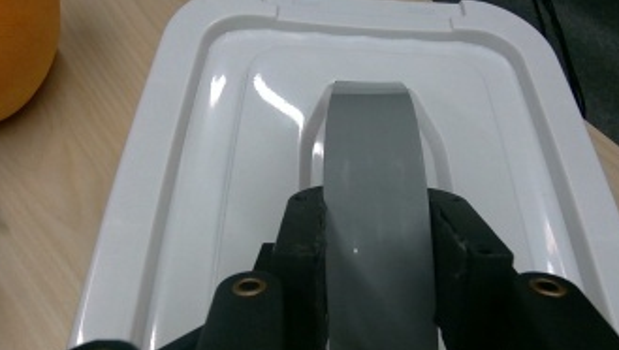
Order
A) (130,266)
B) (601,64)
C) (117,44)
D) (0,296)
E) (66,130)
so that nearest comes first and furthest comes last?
(130,266) → (0,296) → (66,130) → (117,44) → (601,64)

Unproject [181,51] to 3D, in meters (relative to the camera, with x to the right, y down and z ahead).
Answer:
(-0.052, -0.051, 0.175)

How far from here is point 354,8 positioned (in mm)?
193

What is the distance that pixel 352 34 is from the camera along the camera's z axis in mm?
189

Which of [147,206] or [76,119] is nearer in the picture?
[147,206]

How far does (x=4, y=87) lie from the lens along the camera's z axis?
26.9cm

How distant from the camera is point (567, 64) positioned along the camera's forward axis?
1281 mm

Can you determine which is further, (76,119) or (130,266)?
(76,119)

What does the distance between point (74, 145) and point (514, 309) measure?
311mm

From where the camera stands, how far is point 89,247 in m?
0.262

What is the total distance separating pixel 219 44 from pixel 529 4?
1.595m

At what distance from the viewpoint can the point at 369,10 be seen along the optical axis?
0.633ft

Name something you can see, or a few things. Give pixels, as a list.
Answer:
- grey handle [377,251]

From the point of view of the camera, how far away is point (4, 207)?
27.4cm

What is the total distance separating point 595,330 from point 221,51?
0.554ft

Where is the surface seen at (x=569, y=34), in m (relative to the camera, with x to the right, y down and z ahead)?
(0.894, -0.483, 1.361)

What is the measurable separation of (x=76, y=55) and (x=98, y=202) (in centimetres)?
14.0

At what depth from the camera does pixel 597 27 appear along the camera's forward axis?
4.563ft
